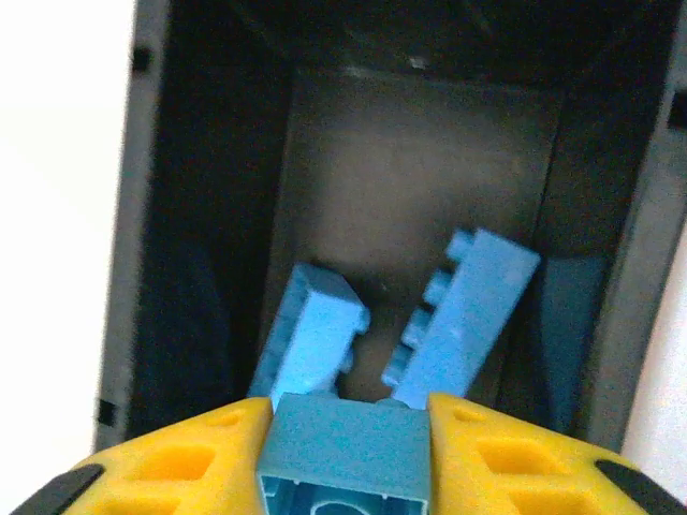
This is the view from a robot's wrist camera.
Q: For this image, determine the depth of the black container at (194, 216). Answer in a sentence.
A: The camera is separated from the black container at (194, 216) by 12.2 centimeters.
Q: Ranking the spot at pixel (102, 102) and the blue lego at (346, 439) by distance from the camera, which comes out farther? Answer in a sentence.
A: From the camera's viewpoint, the farther of the spot at pixel (102, 102) and the blue lego at (346, 439) is the spot at pixel (102, 102).
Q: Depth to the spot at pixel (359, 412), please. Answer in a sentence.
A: From the lens, the spot at pixel (359, 412) is about 8.5 centimeters away.
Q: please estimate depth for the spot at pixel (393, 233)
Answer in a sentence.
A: The distance from the camera to the spot at pixel (393, 233) is 16.0 centimeters.
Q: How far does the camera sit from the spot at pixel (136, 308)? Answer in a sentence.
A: Measured from the camera, the spot at pixel (136, 308) is 10.7 centimeters away.
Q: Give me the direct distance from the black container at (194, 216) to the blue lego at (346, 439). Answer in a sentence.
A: From the black container at (194, 216) to the blue lego at (346, 439) it is 7.6 centimeters.
